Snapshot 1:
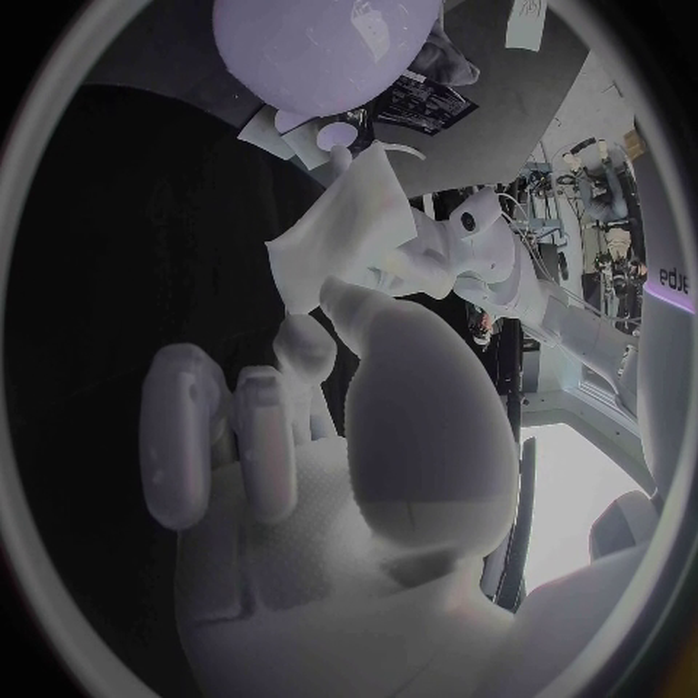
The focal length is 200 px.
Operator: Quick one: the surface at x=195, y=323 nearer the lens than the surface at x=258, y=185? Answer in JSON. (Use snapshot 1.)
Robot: {"result": true}
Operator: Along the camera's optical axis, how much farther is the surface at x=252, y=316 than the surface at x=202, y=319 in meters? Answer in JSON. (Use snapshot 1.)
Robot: {"result_m": 0.161}
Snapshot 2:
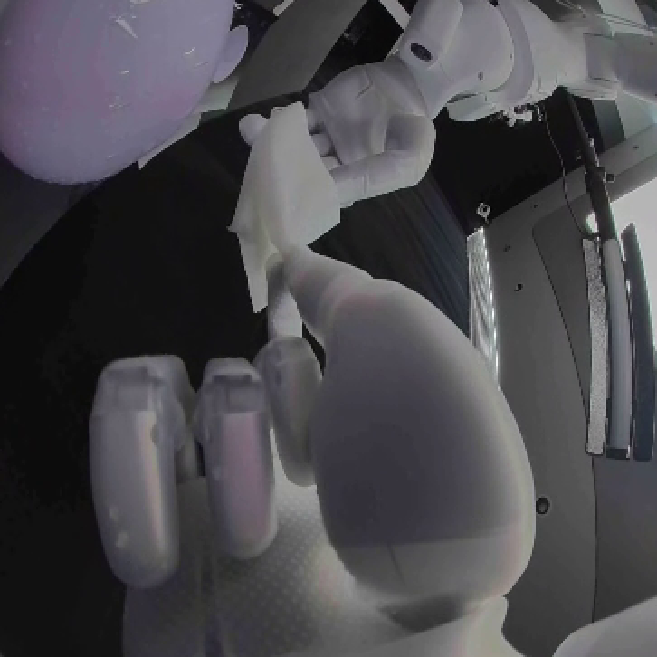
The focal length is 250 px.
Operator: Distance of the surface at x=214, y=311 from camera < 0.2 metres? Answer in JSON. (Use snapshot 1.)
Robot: {"result": false}
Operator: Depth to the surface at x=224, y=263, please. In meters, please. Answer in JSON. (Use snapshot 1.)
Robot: {"result_m": 0.521}
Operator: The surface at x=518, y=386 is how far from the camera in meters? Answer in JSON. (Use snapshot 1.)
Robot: {"result_m": 0.511}
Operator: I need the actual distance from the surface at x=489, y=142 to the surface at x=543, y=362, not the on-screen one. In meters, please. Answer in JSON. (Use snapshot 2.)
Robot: {"result_m": 1.816}
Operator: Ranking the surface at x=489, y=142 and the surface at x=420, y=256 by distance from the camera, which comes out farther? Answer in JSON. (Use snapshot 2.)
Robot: {"result": "surface at x=489, y=142"}
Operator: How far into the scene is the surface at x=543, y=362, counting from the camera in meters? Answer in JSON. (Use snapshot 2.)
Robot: {"result_m": 1.267}
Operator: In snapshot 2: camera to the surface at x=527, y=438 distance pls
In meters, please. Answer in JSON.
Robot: {"result_m": 1.116}
